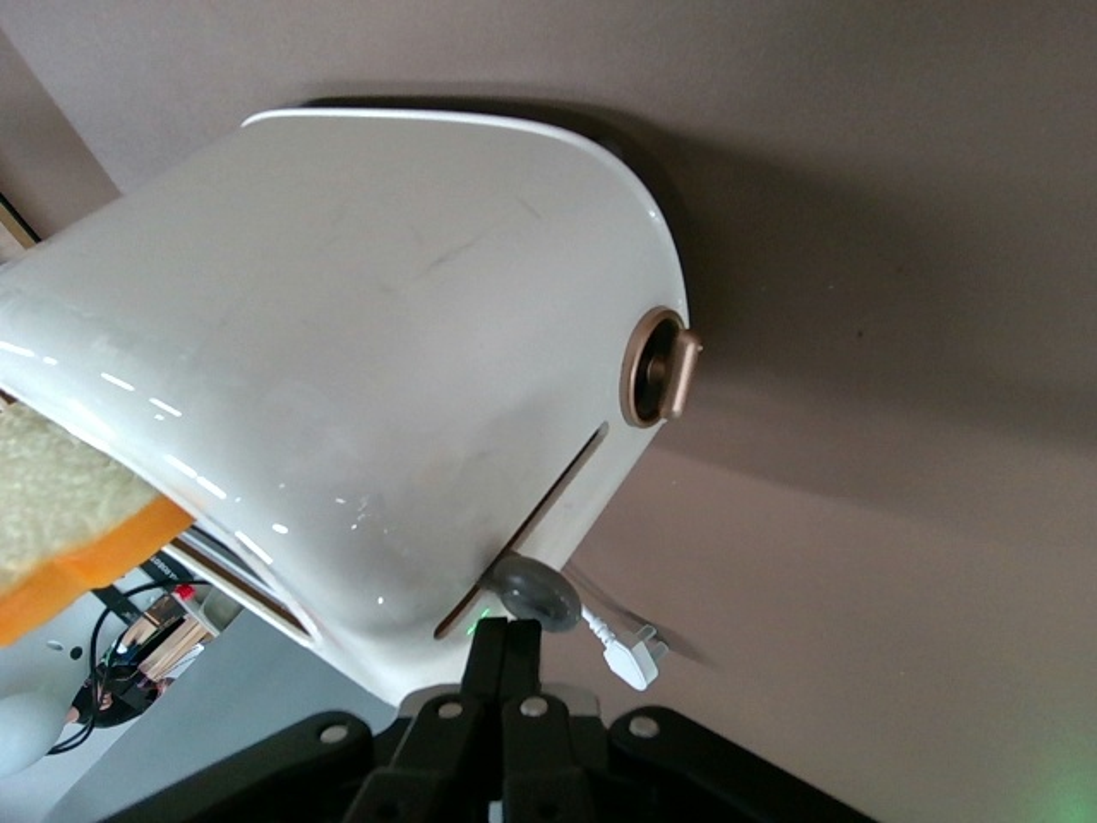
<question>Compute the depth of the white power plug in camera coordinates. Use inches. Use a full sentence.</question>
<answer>From the look of it, the white power plug is 17.1 inches from the camera.</answer>
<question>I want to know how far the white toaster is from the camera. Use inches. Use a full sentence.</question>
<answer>From where the picture was taken, the white toaster is about 6.0 inches away.</answer>
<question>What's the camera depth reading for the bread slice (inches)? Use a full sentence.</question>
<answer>The scene depth at the bread slice is 7.0 inches.</answer>
